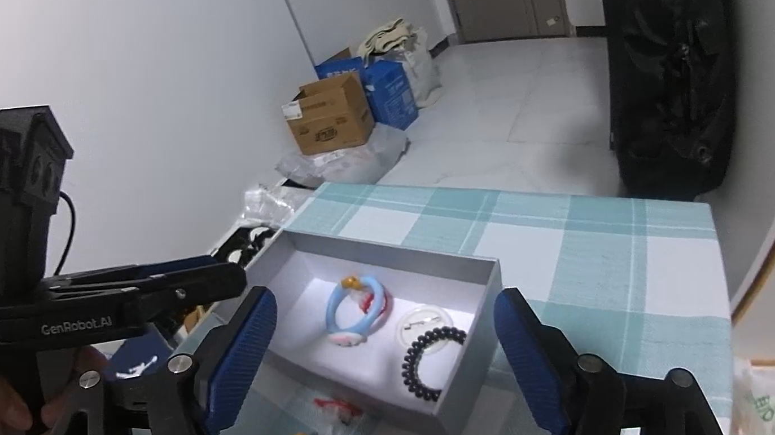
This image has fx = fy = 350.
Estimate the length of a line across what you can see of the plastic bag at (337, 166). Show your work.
Real size ≈ 43.9 cm
Edges: (295, 181), (407, 142)
Size in pixels = √((407 - 295)² + (181 - 142)²) = 119 px
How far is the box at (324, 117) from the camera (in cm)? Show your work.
Real size ≈ 29.3 cm
Edges: (290, 129), (367, 103)
Size in pixels = √((367 - 290)² + (129 - 103)²) = 81 px
Distance = focal length · real size / size in pixels = 350 · 29.3 / 81 = 126.6 cm
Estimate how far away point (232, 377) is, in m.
0.074
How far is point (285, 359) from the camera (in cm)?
17.7
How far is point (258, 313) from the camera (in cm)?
9.6
